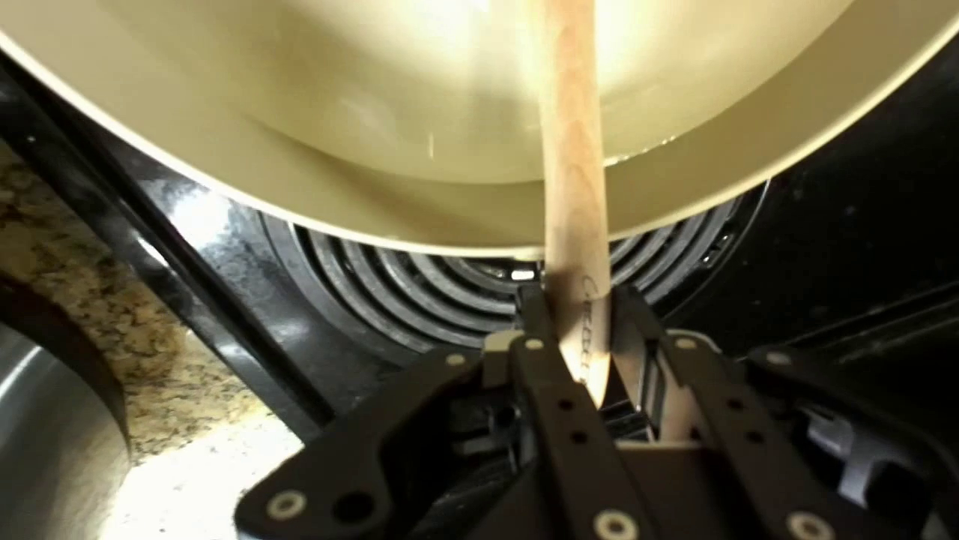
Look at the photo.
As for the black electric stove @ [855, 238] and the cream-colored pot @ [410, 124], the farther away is the black electric stove.
